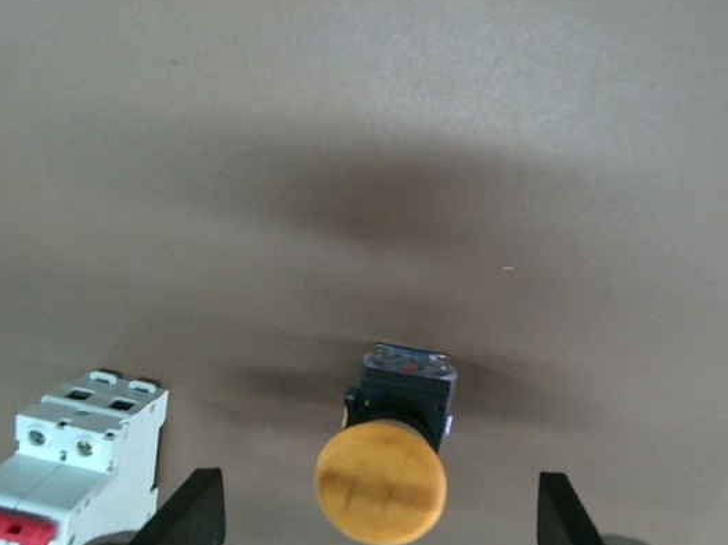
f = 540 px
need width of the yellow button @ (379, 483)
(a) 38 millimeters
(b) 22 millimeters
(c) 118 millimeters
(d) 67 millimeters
(a)
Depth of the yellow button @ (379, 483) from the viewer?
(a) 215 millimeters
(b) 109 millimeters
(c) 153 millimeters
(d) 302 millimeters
(c)
